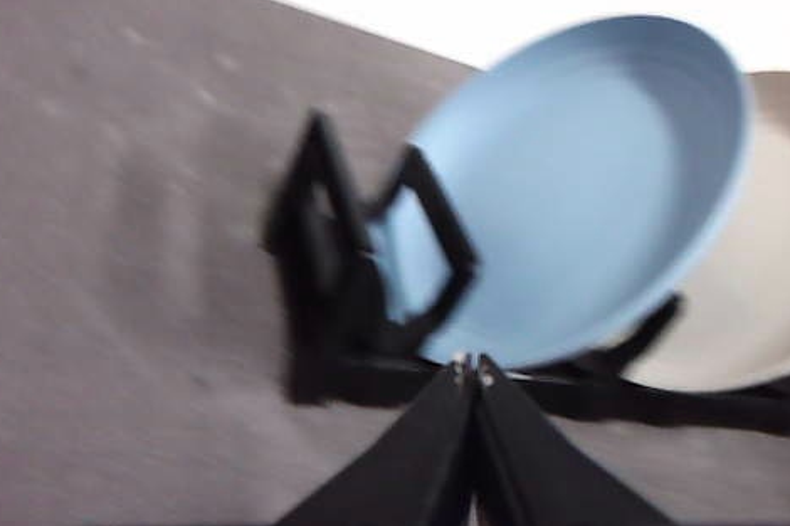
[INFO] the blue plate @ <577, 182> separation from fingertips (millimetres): 259
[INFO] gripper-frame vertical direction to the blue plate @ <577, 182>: down
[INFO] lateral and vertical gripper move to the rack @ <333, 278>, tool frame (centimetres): left 5.5; down 5.3
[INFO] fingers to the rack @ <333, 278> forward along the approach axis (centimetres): 16.1
